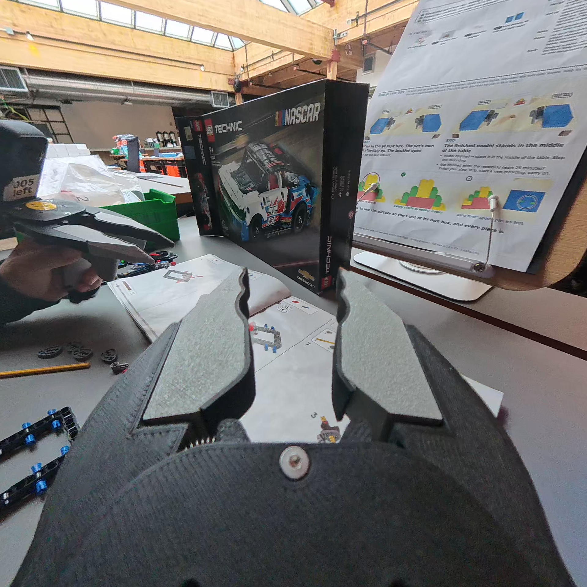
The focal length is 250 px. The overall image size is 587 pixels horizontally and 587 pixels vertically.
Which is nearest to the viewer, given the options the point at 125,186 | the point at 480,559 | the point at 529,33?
the point at 480,559

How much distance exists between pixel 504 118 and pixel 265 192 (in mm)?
335

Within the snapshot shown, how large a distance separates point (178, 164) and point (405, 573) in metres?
5.353

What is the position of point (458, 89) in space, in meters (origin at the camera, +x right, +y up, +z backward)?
(0.228, 0.282, -0.340)

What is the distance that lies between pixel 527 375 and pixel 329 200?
28.6 cm

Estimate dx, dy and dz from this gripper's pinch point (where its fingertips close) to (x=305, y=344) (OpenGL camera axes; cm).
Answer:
(1.5, -7.2, -13.1)

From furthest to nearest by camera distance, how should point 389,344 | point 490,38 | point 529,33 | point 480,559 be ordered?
point 490,38, point 529,33, point 389,344, point 480,559

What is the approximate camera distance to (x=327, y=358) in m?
0.264

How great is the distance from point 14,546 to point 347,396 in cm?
22.9

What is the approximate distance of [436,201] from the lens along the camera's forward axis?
1.122 feet

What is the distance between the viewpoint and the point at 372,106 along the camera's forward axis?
41.1cm

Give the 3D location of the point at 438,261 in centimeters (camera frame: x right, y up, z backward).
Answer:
(18.8, 4.1, -31.8)

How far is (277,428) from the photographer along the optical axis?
0.200 meters

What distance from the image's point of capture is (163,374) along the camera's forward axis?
0.072 meters

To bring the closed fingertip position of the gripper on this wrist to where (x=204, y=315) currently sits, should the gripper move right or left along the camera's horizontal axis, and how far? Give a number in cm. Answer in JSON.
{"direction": "left", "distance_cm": 3.4}

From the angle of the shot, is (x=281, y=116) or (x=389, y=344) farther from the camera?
(x=281, y=116)

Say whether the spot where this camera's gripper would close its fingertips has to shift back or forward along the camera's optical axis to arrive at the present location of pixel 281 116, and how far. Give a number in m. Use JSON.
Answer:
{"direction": "forward", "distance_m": 0.176}

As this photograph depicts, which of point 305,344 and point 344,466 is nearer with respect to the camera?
point 344,466

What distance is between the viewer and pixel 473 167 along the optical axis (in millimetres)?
319

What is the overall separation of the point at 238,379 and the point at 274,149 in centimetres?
38.1

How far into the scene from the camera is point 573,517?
0.152 m

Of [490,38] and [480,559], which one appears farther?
[490,38]

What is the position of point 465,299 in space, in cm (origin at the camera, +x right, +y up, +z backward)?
(25.3, -0.9, -36.2)

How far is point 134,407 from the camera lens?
0.209ft

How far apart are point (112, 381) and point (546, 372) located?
0.439 m

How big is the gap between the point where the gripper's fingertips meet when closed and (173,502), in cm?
12.2

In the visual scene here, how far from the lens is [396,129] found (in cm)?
38.3
